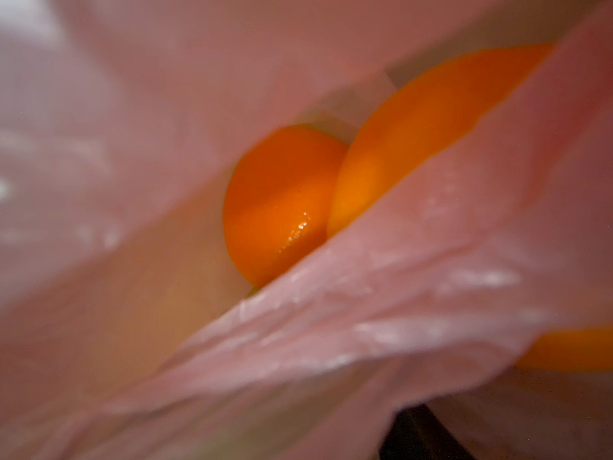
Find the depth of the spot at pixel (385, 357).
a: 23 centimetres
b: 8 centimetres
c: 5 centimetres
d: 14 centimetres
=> b
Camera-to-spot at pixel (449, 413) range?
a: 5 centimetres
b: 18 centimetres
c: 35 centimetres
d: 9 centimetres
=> d
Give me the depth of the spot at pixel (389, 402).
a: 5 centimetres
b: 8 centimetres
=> b
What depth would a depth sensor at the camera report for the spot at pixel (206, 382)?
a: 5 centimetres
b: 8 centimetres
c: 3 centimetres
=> b
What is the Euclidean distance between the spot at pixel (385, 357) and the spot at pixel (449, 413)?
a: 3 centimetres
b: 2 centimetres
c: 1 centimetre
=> a
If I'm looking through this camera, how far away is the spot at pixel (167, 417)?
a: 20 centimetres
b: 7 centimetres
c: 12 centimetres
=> b
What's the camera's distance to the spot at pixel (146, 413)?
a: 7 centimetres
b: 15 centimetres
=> a
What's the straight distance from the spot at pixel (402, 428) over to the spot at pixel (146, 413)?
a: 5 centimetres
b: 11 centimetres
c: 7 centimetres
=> c
